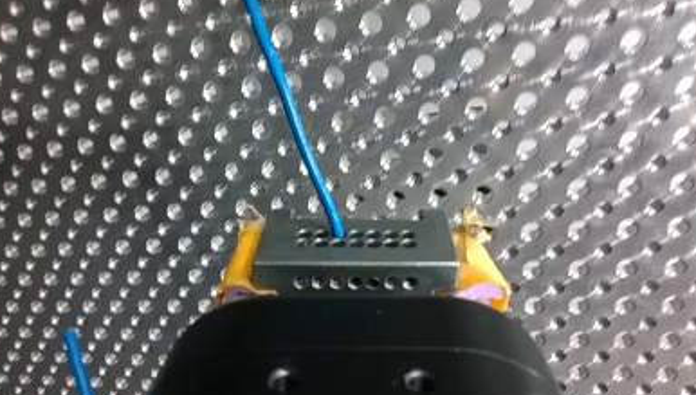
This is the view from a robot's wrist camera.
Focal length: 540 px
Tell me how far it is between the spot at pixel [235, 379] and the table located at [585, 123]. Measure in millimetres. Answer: 195
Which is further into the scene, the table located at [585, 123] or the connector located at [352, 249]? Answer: table
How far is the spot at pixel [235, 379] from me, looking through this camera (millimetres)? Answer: 72
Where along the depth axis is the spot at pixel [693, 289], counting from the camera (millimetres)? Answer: 241
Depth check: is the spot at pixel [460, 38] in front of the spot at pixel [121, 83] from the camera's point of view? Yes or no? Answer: yes
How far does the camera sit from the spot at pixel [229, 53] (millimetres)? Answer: 245
